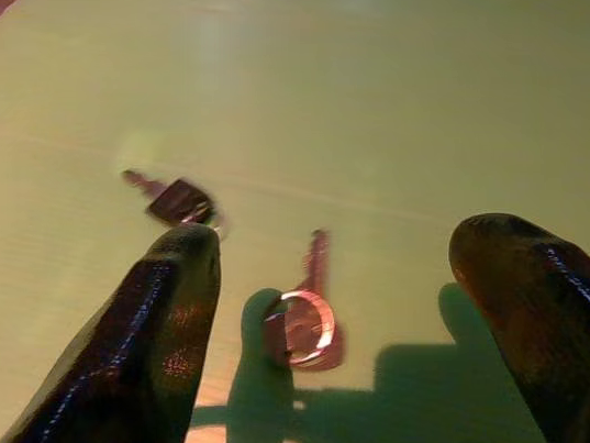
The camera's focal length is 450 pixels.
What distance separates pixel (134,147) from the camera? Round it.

7 inches

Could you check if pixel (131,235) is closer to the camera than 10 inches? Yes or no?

yes

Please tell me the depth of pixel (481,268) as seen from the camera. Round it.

4 inches

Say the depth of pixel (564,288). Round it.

3 inches

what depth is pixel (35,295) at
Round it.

6 inches

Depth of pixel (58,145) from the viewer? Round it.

8 inches

